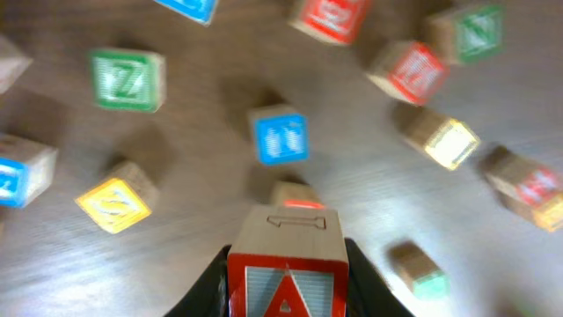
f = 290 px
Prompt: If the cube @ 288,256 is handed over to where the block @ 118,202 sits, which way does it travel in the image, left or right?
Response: left

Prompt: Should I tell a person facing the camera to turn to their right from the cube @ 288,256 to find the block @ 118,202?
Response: yes

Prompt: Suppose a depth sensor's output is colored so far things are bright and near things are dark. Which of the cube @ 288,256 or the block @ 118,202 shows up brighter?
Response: the block

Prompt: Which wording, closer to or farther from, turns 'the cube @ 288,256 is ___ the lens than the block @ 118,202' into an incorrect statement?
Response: farther from

